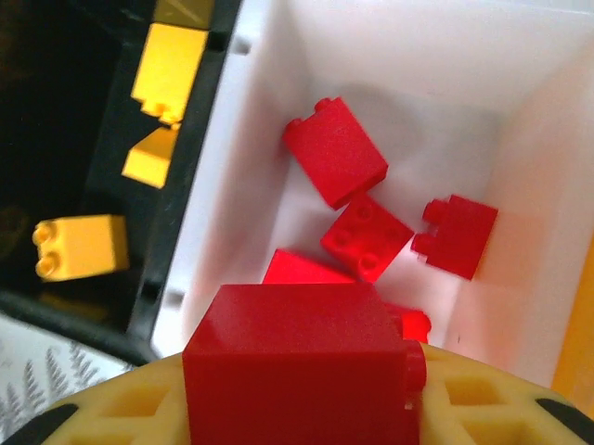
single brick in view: yes
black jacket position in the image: black jacket not visible
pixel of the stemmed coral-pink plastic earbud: no stemmed coral-pink plastic earbud in this image
